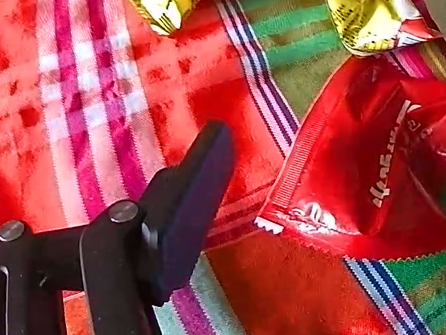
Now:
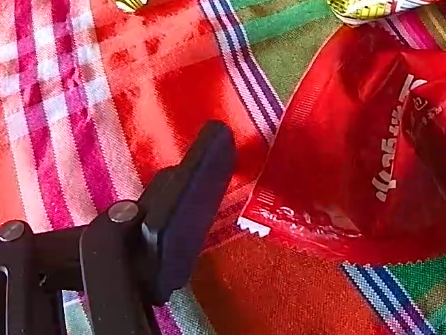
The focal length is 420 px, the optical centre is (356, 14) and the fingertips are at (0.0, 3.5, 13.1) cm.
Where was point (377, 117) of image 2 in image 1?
[376, 136]
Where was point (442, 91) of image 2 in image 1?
[432, 114]
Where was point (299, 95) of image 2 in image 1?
[312, 114]
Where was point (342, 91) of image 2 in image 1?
[348, 112]
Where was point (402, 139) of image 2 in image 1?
[396, 155]
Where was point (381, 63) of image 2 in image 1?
[382, 89]
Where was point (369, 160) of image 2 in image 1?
[368, 172]
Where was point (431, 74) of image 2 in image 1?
[424, 100]
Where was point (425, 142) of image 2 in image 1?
[417, 158]
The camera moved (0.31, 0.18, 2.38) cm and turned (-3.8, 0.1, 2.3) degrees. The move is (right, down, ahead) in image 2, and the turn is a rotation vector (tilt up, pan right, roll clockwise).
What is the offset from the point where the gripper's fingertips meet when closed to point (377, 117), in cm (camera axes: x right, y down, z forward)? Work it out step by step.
Match in image 1: (376, 136)
Lens distortion: too large to triangulate
Estimated depth ≈ 12.1 cm
Right of the camera = (x − centre x) × depth / focal length = (377 − 356) × 12.1 / 420 = 0.6 cm
Down from the camera = (y − centre y) × depth / focal length = (117 − 14) × 12.1 / 420 = 3.0 cm
From the fingertips = (right, down, depth) − fingertips = (0.6, 3.0, 12.1) − (0.0, 3.5, 13.1) = (0.6, -0.5, -1.0) cm
If I closed now, would that point be between the fingertips? yes
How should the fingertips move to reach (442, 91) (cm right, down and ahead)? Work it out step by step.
Match in image 1: (432, 114)
Lens distortion: small
Without the rotation = (432, 114) rotated by (3.8, -0.1, -2.3) degrees = (434, 82)
Parallax in y = 82 − 91 = -9 px, too small to triangulate
Estimated depth ≈ 12.9 cm
Right of the camera = (x − centre x) × depth / focal length = (442 − 356) × 12.9 / 420 = 2.6 cm
Down from the camera = (y − centre y) × depth / focal length = (91 − 14) × 12.9 / 420 = 2.4 cm
From the fingertips = (right, down, depth) − fingertips = (2.6, 2.4, 12.9) − (0.0, 3.5, 13.1) = (2.6, -1.1, -0.2) cm
If I closed now, would that point be between the fingertips? maybe
